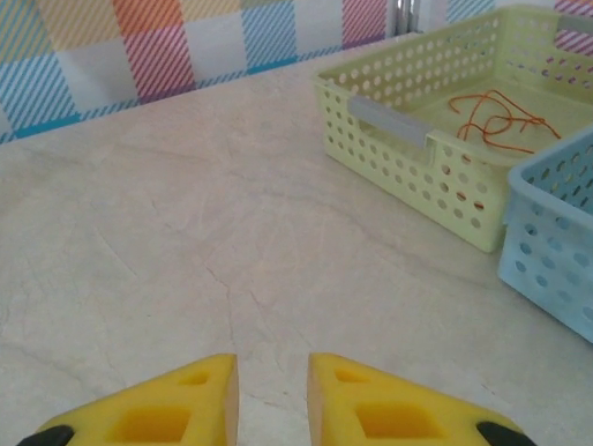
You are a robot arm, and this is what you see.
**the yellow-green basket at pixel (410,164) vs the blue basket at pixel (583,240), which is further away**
the yellow-green basket

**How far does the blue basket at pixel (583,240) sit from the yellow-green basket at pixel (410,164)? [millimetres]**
approx. 138 mm

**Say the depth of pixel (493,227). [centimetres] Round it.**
approx. 31 cm

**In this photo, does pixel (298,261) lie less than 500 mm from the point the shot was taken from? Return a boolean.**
true

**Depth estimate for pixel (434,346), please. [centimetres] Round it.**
approx. 28 cm

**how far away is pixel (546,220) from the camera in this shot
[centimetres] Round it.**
approx. 25 cm

